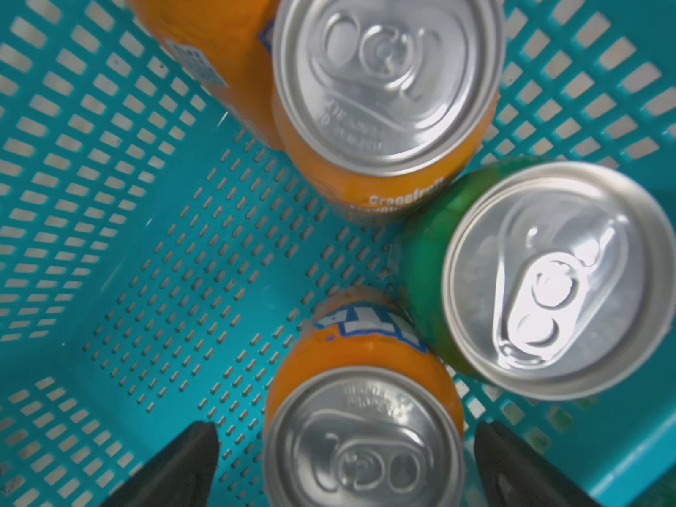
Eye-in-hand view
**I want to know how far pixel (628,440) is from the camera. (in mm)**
83 mm.

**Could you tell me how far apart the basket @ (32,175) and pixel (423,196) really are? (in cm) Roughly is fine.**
17 cm.

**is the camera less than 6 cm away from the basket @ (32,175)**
No.

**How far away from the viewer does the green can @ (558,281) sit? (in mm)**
67 mm.

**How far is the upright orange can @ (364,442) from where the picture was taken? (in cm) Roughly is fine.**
7 cm.

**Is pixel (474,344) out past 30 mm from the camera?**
Yes.

